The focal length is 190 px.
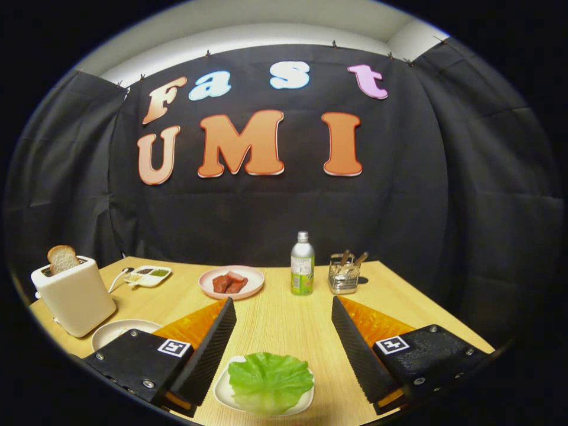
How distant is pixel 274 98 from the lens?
2.293ft

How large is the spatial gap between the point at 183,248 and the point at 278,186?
56.9 cm

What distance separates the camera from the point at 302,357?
246mm

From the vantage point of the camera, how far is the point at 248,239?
793 mm

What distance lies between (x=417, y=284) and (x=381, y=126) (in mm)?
852

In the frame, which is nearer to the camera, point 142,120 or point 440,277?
point 440,277

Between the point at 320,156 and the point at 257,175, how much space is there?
10.29 inches

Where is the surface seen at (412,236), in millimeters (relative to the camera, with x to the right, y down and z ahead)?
(556, 113, 705)

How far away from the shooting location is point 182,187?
2.606 ft

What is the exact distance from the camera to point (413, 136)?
2.159ft

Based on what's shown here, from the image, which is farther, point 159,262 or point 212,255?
point 212,255

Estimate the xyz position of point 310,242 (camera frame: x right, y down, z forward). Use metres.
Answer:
(0.109, 0.138, 0.771)

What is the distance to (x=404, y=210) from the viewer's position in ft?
2.31

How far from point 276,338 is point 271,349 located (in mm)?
39

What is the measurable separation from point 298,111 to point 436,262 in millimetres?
1000

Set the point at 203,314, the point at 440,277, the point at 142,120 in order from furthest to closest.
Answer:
1. the point at 142,120
2. the point at 440,277
3. the point at 203,314

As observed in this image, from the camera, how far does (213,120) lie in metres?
0.73

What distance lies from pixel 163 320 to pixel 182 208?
1.995 ft

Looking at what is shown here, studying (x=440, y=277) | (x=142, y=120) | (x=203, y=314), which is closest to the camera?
(x=203, y=314)

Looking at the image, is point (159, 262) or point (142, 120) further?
point (142, 120)

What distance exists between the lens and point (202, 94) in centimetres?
72.3

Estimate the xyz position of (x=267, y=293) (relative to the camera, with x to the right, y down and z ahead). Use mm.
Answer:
(-48, 263, 511)

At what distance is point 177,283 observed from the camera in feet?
1.71
